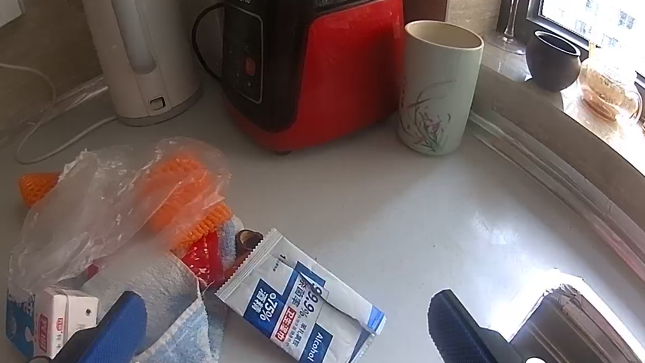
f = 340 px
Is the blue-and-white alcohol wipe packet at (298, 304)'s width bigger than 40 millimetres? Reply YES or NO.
YES

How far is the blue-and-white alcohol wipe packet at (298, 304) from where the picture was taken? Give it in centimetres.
24.0 centimetres

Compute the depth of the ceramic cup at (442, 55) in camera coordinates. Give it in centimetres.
27.6 centimetres

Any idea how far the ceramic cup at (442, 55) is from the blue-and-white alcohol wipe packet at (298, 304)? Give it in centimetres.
25.5 centimetres

